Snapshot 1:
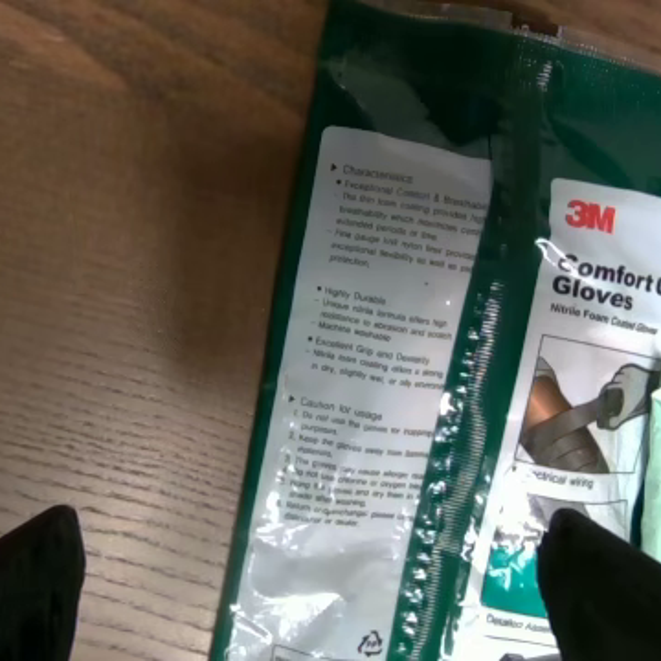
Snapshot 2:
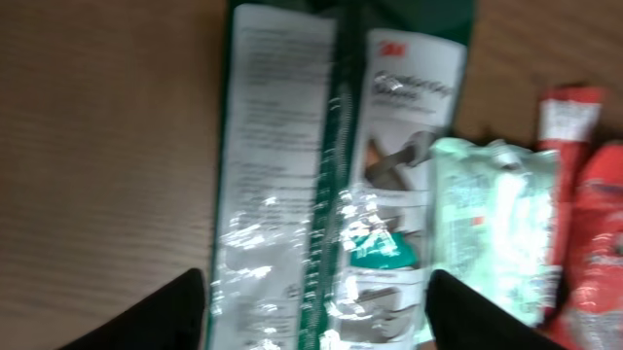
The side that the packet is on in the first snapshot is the right.
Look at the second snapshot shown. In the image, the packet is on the right.
